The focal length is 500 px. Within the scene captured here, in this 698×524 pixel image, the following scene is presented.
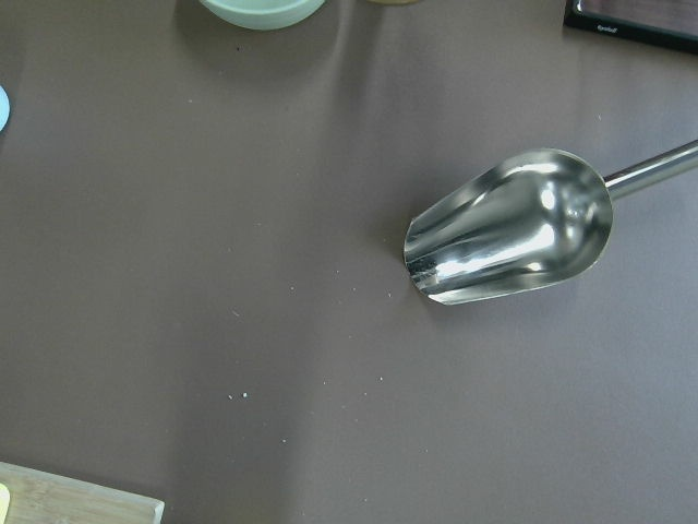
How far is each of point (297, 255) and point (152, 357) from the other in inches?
5.24

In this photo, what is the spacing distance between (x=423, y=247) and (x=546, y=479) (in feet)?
0.642

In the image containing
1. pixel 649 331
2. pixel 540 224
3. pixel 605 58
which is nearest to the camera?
pixel 540 224

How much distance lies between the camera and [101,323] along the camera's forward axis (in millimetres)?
383

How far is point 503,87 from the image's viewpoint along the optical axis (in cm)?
41.6

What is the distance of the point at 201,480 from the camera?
0.370 metres

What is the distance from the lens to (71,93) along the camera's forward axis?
1.337ft

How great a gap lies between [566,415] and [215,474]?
0.266m

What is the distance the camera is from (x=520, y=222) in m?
0.368

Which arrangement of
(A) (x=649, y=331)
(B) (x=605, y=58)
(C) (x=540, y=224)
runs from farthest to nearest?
1. (B) (x=605, y=58)
2. (A) (x=649, y=331)
3. (C) (x=540, y=224)

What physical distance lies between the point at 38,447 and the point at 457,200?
358 mm

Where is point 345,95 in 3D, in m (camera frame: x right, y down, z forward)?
(-0.004, -0.135, 0.412)

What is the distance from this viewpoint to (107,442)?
37.1 cm

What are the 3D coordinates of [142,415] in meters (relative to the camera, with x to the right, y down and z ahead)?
(-0.155, 0.115, 0.375)

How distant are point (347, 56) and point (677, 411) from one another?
38.1 centimetres

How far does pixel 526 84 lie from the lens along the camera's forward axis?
0.417 m

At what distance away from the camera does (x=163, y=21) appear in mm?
418

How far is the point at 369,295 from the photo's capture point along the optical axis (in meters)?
0.391

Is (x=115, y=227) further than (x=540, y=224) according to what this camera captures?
Yes

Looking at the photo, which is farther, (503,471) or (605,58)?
(605,58)

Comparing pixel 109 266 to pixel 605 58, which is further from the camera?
pixel 605 58

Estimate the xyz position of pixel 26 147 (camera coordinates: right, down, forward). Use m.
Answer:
(-0.258, -0.090, 0.401)

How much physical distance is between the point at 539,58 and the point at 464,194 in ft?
0.486
